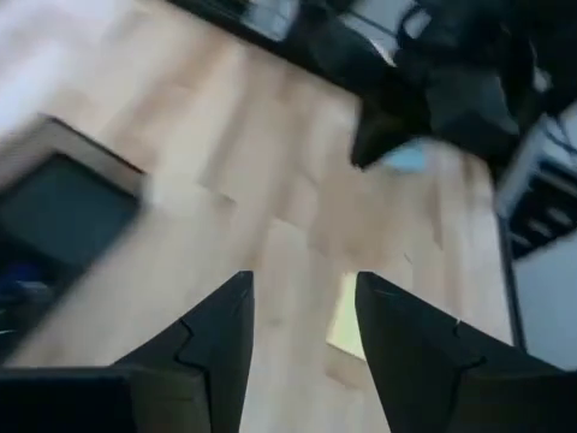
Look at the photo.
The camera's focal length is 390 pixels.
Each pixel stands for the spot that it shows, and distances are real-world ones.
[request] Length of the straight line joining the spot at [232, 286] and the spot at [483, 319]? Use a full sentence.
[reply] The spot at [483, 319] lies at a distance from the spot at [232, 286] of about 454 mm.
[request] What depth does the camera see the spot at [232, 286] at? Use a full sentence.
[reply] Along the camera's viewing axis, the spot at [232, 286] is 93 mm out.
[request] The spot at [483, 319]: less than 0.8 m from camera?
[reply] Yes
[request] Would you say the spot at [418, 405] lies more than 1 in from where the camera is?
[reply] Yes
